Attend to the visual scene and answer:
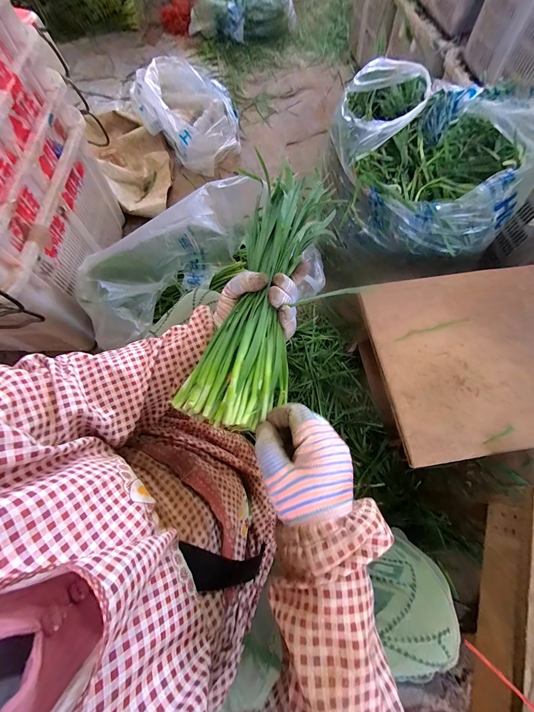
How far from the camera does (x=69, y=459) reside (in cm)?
23.9

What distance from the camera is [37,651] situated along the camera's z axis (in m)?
0.12

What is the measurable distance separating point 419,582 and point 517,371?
398 mm

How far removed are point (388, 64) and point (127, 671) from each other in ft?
3.54

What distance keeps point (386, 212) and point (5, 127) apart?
823mm

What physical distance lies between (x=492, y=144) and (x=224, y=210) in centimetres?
64.3

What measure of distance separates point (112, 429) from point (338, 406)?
1.767 feet

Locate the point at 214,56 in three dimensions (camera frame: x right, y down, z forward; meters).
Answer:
(-0.312, -1.778, 1.584)

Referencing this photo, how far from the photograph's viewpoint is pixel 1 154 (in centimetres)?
54.2

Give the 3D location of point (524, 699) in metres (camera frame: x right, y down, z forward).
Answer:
(0.287, 0.383, 0.298)

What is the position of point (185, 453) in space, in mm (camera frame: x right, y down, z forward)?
(-110, 131, 359)

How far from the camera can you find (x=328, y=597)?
0.18m

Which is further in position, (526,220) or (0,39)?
(526,220)

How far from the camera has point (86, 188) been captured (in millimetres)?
815

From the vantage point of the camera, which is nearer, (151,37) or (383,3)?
(383,3)

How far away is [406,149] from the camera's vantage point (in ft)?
2.05

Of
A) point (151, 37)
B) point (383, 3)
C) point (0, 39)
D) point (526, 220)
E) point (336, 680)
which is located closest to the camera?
point (336, 680)

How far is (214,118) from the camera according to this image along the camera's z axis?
3.978 ft

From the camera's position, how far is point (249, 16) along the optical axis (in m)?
1.57

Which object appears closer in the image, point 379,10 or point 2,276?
point 2,276

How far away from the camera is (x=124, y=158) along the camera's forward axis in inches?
45.09

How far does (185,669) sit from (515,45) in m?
1.45

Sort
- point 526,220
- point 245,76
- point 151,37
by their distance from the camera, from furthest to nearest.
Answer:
1. point 151,37
2. point 245,76
3. point 526,220
